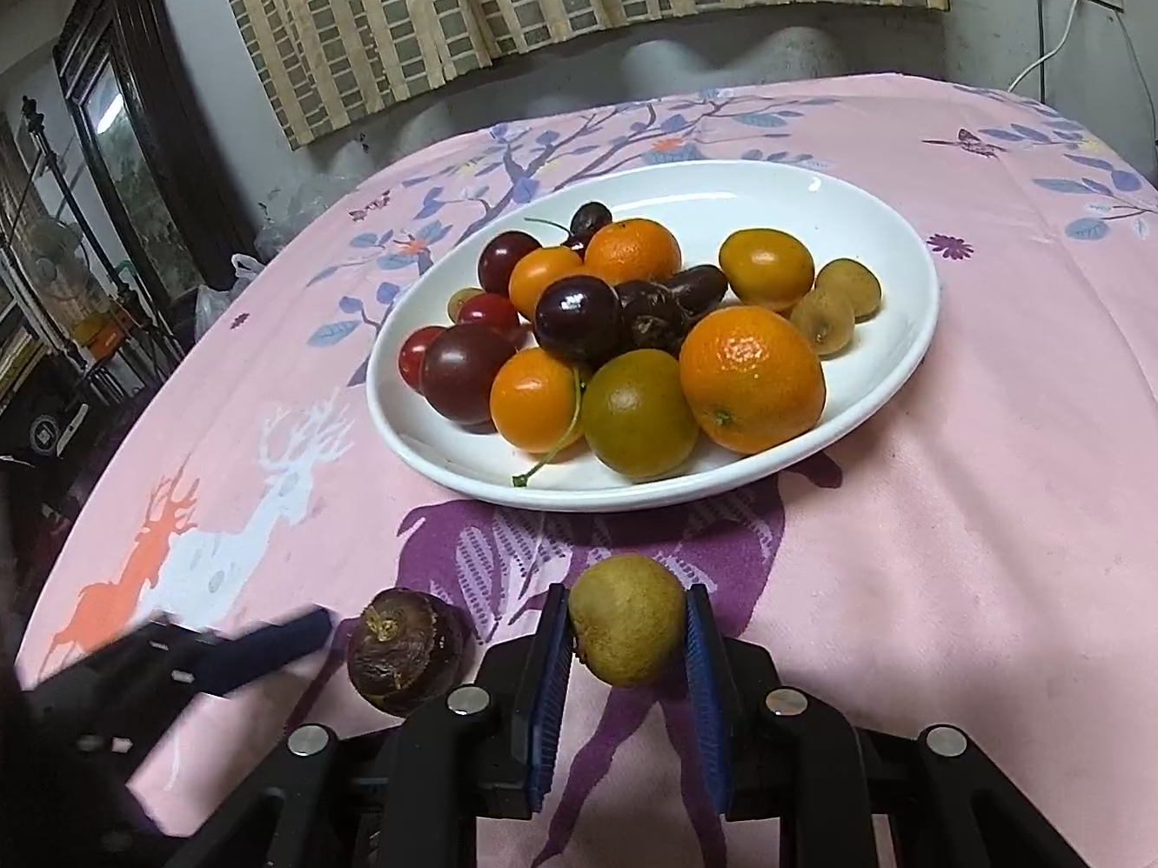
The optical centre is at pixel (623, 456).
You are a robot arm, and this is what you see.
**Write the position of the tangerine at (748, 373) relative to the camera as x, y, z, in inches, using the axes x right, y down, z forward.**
(1.2, -0.9, 5.3)

